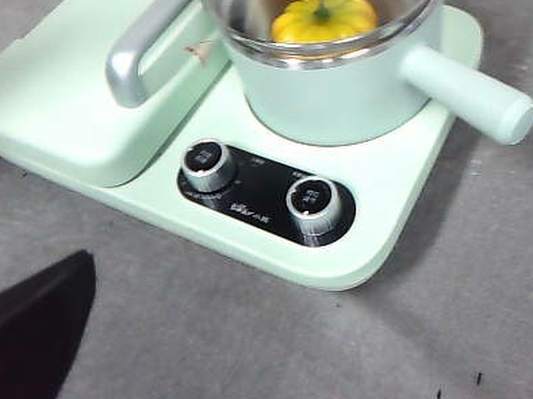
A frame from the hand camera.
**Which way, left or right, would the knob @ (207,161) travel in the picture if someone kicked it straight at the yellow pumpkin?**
right

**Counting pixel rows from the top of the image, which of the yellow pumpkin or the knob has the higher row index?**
the knob

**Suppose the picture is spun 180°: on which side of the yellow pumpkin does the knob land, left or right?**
right

